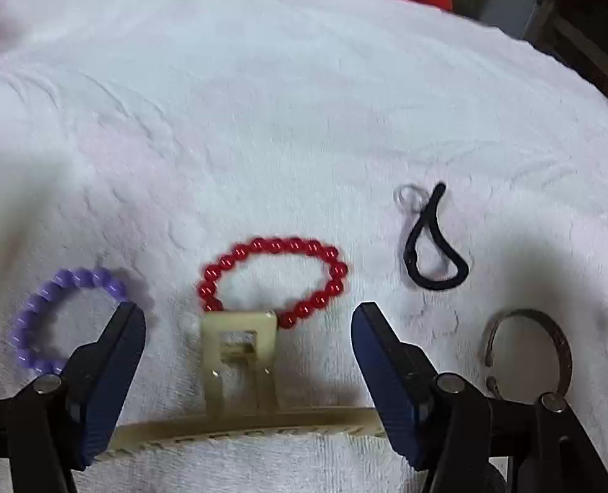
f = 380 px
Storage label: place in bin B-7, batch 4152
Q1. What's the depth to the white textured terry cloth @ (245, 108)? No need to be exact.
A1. 24 cm

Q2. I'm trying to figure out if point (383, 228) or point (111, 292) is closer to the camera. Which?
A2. point (111, 292)

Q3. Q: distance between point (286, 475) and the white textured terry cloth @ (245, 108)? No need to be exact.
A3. 22 cm

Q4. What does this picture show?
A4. A black two-fingered gripper is over a whitish cloth holding a red beaded bracelet, a purple beaded bracelet, a beige hair claw clip, a black looped band and a dark open cuff-like ring.

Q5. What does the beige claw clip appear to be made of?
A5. Plastic

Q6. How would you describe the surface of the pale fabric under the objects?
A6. It is a whitish fabric with a slightly rough, textured surface and some wrinkles and faint raised patterns.

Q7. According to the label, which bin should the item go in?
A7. Bin B-7

